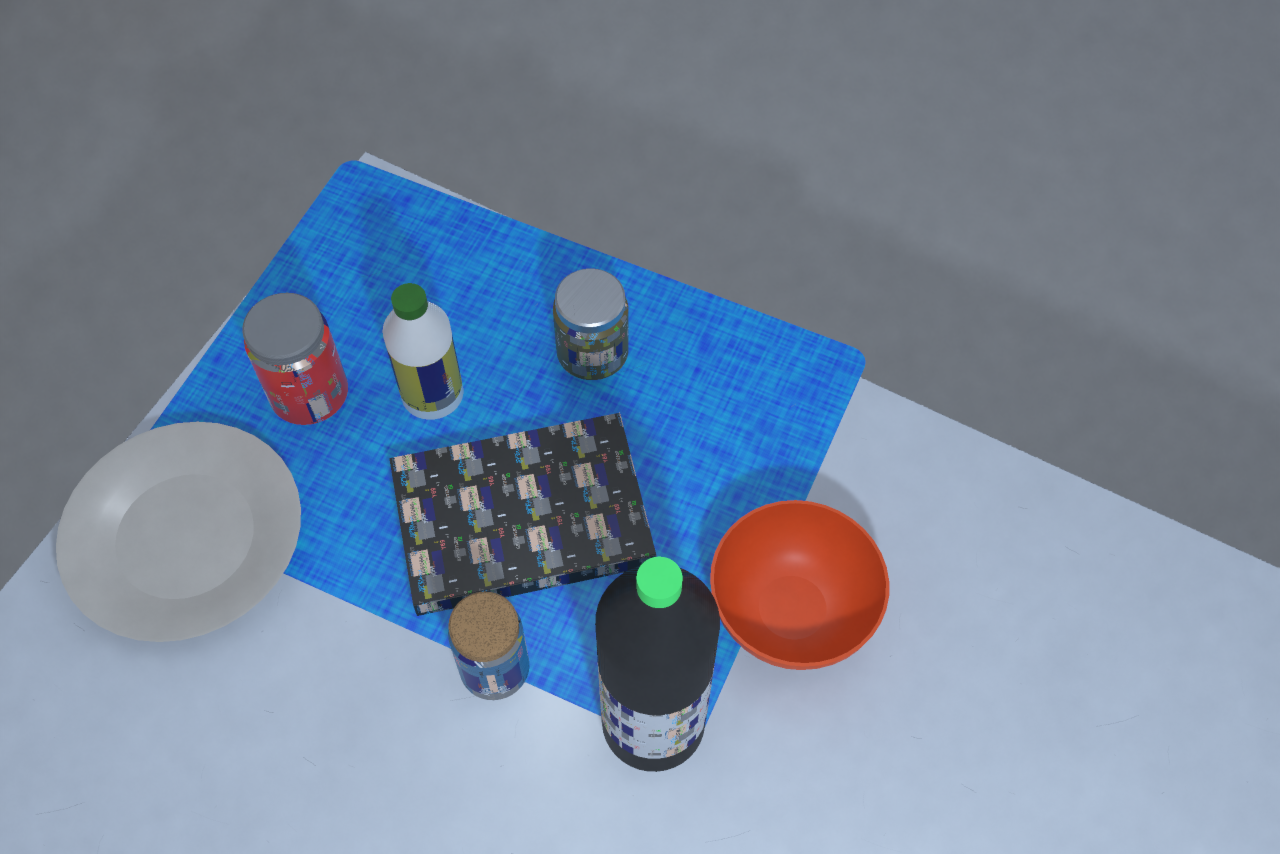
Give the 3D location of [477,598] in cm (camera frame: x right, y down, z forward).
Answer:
(-13.1, 13.8, 111.9)

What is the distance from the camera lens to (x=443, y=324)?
1.23 metres

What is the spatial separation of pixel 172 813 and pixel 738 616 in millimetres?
499

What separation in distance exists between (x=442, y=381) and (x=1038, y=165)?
135.8cm

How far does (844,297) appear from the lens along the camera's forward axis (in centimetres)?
214.8

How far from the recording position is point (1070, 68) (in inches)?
93.62

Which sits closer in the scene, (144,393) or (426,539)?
(426,539)

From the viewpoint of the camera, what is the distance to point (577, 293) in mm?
1277

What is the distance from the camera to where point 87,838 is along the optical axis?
113.3cm

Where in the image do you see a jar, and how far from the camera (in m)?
(591, 324), 1.261 m

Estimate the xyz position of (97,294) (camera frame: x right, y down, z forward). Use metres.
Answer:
(-0.836, -0.204, 2.145)

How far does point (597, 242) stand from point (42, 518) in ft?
2.99

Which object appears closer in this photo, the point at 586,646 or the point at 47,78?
the point at 586,646

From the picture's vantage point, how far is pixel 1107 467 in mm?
2006

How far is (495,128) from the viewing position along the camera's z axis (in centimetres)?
230.8

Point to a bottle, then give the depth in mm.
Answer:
(422,354), 1225 mm

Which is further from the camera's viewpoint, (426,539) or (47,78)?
(47,78)

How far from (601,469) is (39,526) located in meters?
1.06

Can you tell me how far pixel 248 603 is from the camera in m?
1.21
